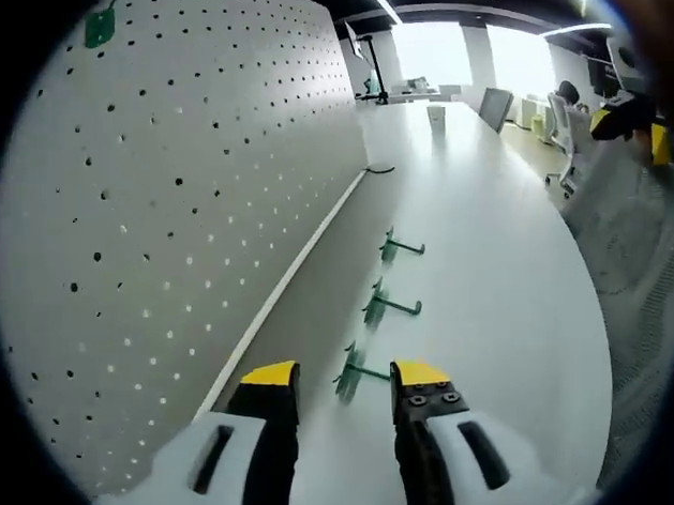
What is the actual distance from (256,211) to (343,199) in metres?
0.18

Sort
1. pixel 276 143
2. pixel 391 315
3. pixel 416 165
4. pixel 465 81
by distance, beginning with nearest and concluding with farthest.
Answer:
pixel 391 315 → pixel 276 143 → pixel 416 165 → pixel 465 81

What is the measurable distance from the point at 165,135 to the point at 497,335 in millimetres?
286

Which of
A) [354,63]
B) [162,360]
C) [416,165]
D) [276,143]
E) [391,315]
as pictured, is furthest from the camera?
[354,63]

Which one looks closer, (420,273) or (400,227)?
(420,273)

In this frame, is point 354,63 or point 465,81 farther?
point 354,63

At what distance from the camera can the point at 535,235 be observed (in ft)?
0.65

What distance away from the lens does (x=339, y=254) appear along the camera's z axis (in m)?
0.26

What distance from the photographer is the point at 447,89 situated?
2282 millimetres

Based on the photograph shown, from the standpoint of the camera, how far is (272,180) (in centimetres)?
21.2

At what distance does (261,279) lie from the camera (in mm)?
213

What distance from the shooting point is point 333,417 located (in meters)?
0.13

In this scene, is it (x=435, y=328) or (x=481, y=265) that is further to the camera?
(x=481, y=265)

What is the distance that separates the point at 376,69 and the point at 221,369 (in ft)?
7.36

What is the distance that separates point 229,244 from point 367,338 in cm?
13.7

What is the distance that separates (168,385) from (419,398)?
0.566 ft

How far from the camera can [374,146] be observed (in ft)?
1.89

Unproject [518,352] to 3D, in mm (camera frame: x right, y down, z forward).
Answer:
(139, 77, 120)

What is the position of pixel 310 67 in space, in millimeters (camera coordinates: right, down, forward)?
(-38, -251, 231)

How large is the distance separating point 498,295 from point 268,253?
22.4cm

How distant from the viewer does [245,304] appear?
0.639ft

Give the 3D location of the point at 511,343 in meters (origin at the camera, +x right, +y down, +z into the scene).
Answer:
(0.137, 0.071, 0.128)

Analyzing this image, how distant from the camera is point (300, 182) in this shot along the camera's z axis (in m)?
0.25
